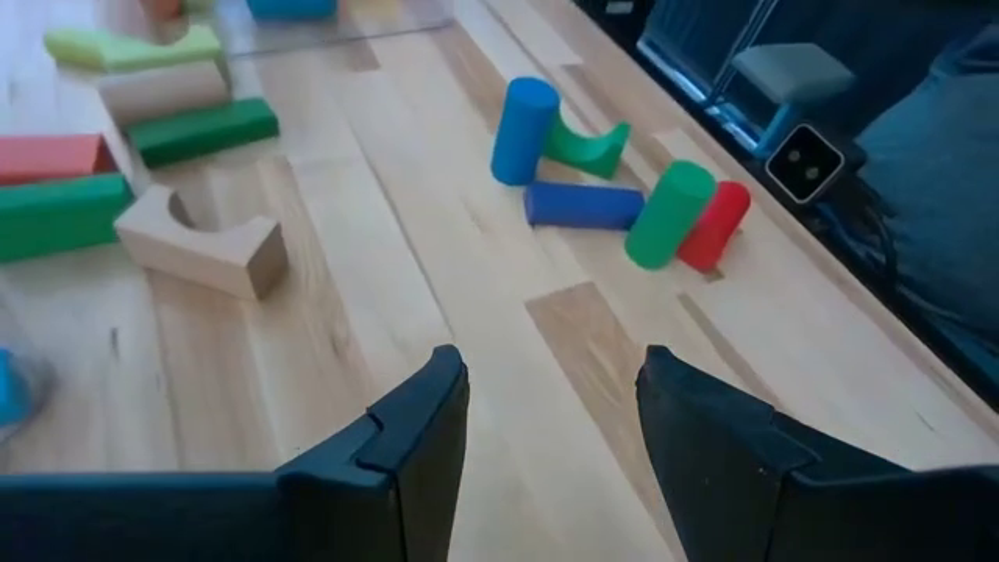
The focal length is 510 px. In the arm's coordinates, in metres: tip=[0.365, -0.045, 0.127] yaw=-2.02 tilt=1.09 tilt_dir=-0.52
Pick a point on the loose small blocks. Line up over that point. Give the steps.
Loose small blocks: at (584, 206)
Where the gripper would land: (493, 536)
Offset right in the image ≈ 0.050 m
Offset up in the image ≈ 0.180 m
Image right, in the arm's axes = (cos(yaw), sin(yaw)) = (cos(-2.02), sin(-2.02)) = (-0.434, -0.901)
Image up, in the arm's axes = (-sin(yaw), cos(yaw)) = (0.901, -0.434)
Move = offset right · image right + offset up · image up = 0.050 · (-0.434, -0.901) + 0.180 · (0.901, -0.434) = (0.140, -0.123) m
Target = tip + move = (0.365, -0.045) + (0.140, -0.123) = (0.505, -0.168) m
Length of the move = √(0.140² + (-0.123)²) = 0.186 m
Lined up before the move (within 0.02 m)? 0.186 ≥ 0.02, so no
